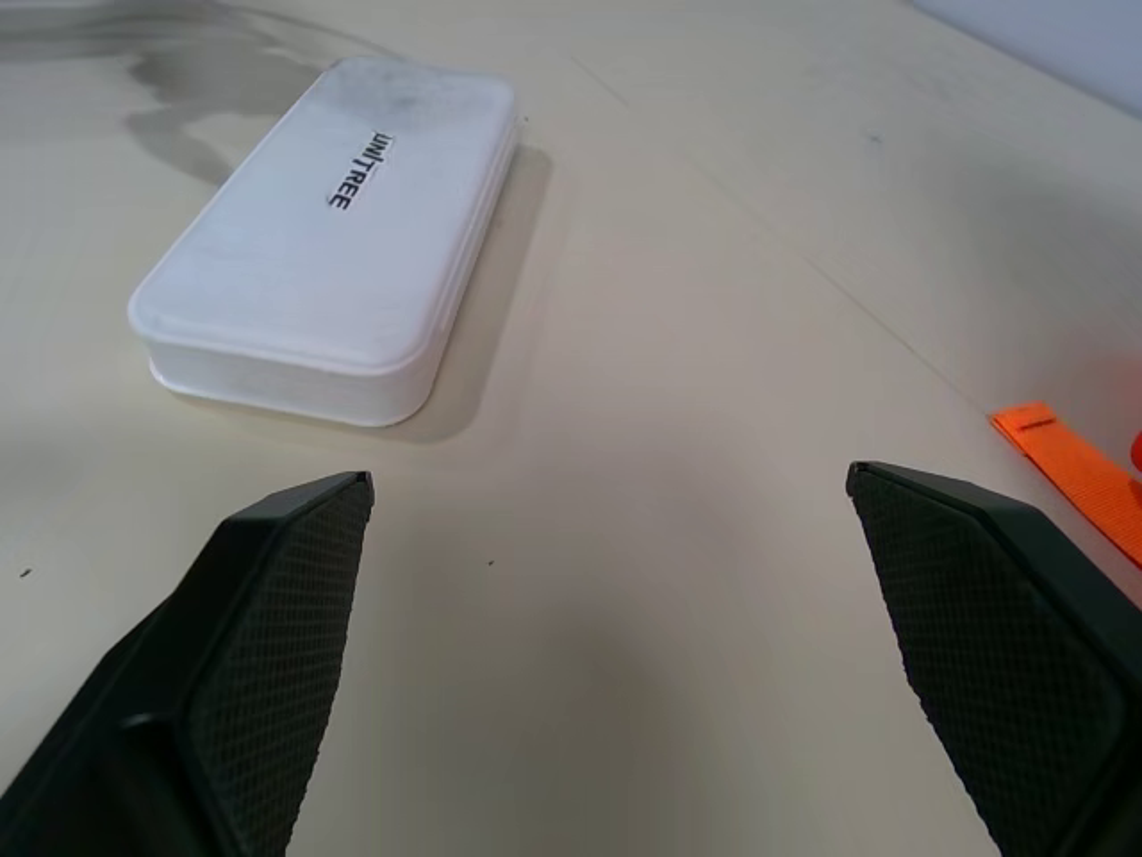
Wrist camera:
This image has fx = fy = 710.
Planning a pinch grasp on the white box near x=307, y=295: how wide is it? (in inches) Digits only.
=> 3.0
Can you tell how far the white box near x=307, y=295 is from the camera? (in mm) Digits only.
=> 181
